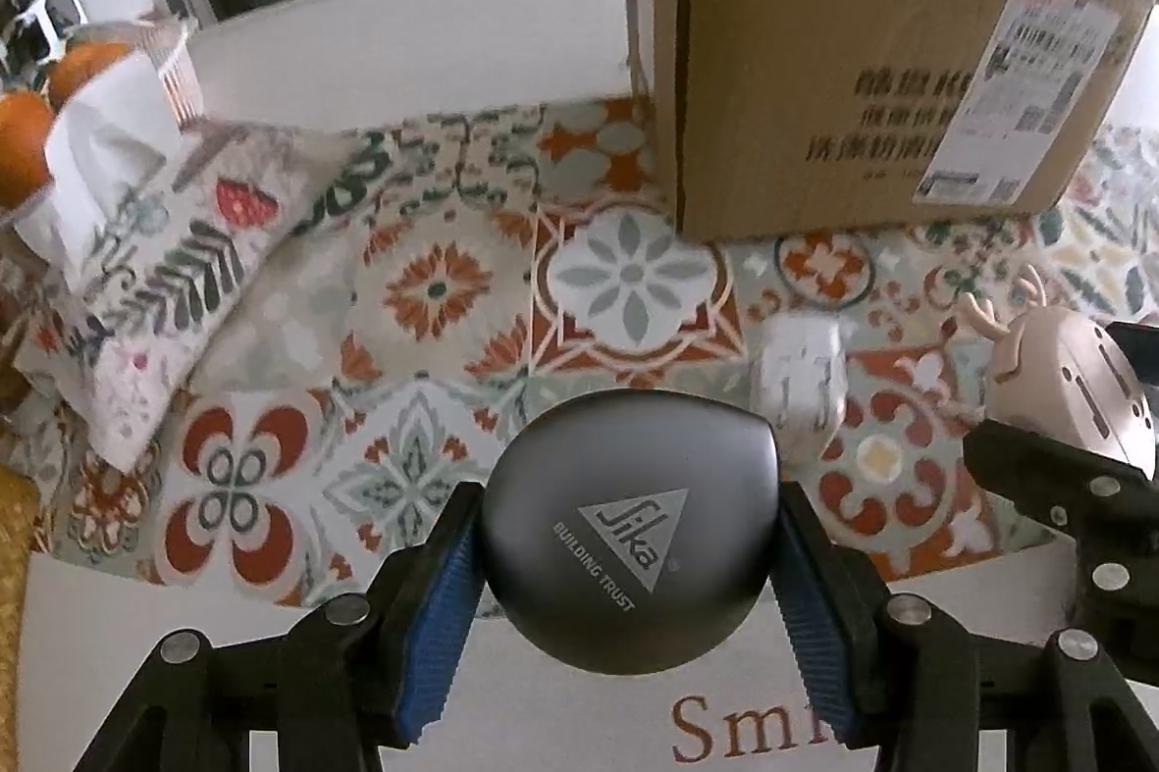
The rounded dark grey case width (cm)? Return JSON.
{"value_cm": 5.1}
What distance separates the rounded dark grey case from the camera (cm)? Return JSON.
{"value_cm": 9.8}
